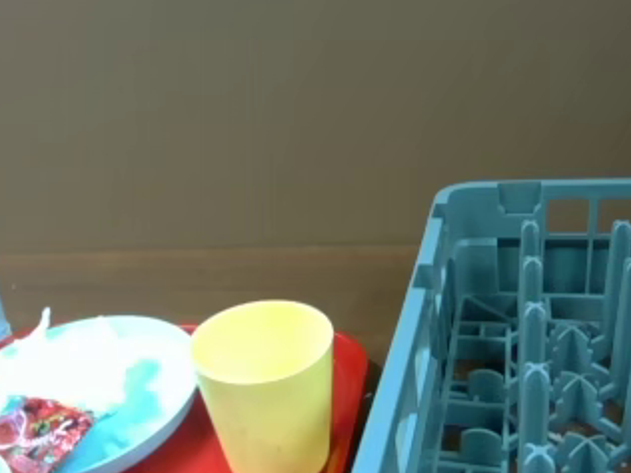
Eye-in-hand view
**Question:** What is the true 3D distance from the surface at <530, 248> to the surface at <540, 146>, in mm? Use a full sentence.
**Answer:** Between the surface at <530, 248> and the surface at <540, 146>, the distance is 171 millimeters.

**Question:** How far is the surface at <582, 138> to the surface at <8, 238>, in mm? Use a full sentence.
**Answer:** A string stretched from the surface at <582, 138> to the surface at <8, 238> would measure 606 millimeters.

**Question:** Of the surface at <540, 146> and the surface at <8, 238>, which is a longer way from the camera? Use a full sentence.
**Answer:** Measured from the camera, the farther of the surface at <540, 146> and the surface at <8, 238> is the surface at <8, 238>.

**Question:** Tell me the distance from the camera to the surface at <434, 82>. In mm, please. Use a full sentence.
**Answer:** The surface at <434, 82> appears at a camera distance of 580 millimeters.

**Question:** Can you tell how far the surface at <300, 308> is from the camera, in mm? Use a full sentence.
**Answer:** Relative to the camera, the surface at <300, 308> sits at a depth of 360 millimeters.

